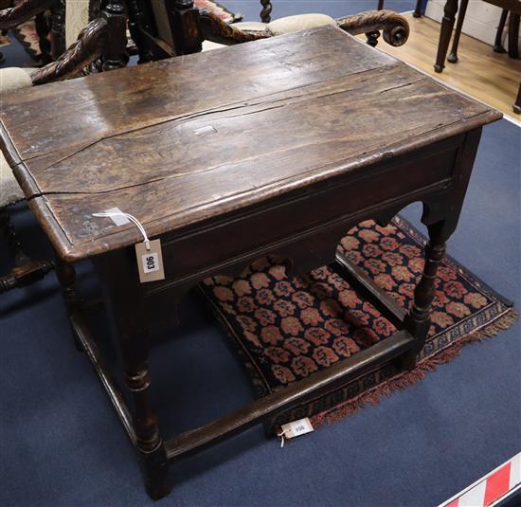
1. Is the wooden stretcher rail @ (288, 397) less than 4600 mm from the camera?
Yes
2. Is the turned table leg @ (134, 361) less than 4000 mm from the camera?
Yes
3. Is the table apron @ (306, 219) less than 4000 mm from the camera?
Yes
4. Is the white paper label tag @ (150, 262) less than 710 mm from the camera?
No
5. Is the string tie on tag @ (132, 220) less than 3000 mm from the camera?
Yes
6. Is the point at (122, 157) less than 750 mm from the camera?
No
